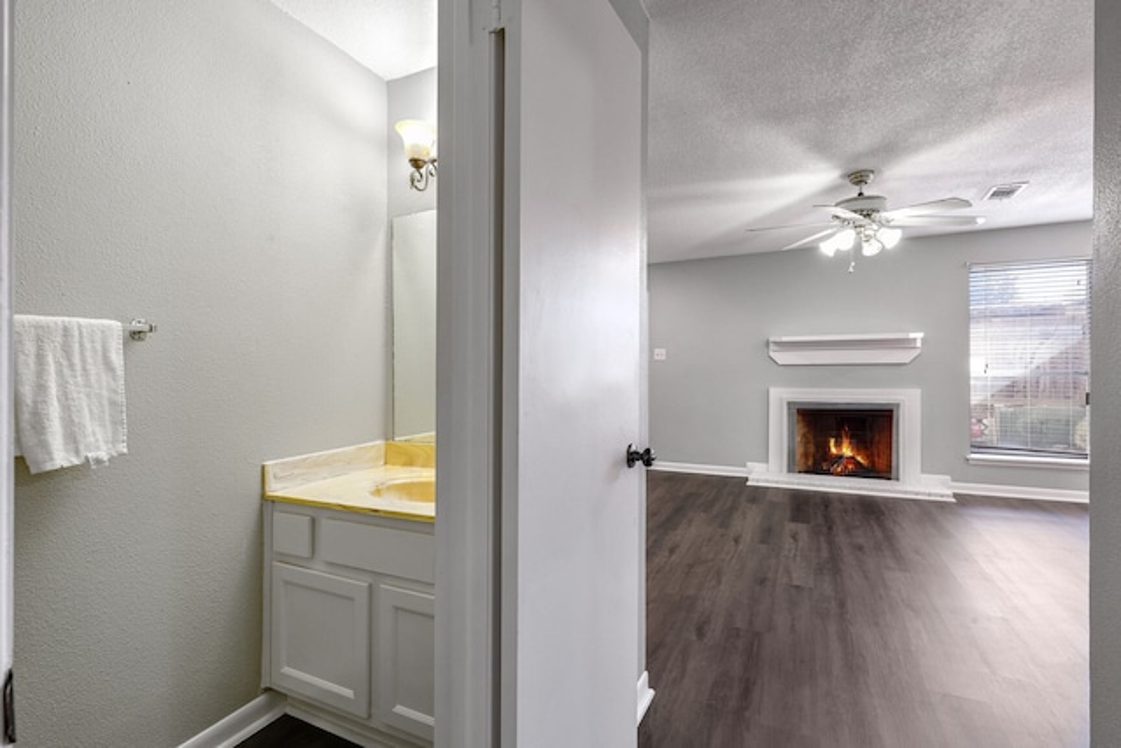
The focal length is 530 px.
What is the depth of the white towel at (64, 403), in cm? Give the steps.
Opposite edges: (70, 317), (70, 467)
Real size ≈ 36.3 cm
Size in pixels = 467 − 317 = 150 px
Distance from the camera = focal length × real size / size in pixels = 530 × 36.3 / 150 = 128.3 cm
